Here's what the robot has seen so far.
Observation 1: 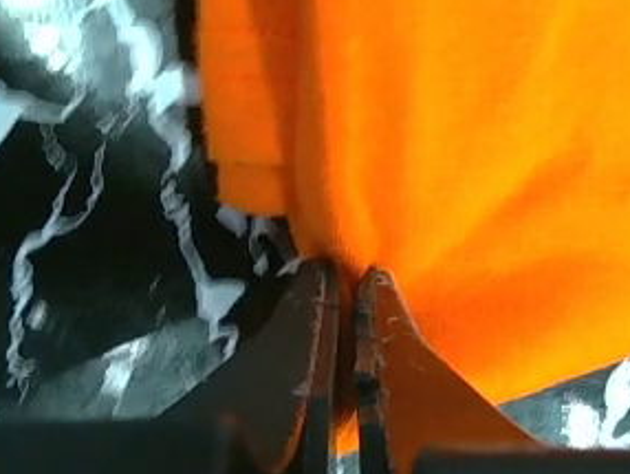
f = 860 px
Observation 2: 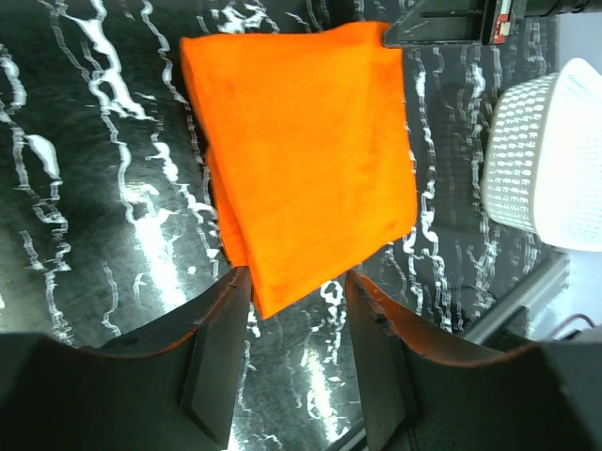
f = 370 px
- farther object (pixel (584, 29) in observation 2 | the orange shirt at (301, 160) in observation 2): pixel (584, 29) in observation 2
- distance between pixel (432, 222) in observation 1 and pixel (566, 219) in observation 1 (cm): 3.4
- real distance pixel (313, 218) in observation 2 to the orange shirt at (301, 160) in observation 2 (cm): 5.0
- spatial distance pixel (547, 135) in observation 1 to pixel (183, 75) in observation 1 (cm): 7.1
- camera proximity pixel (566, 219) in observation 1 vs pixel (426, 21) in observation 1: pixel (426, 21) in observation 1
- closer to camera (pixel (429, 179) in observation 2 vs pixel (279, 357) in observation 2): pixel (279, 357) in observation 2
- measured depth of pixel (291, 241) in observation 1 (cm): 15.6
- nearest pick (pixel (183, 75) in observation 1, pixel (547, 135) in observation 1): pixel (183, 75) in observation 1
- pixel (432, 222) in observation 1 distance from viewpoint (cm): 15.3
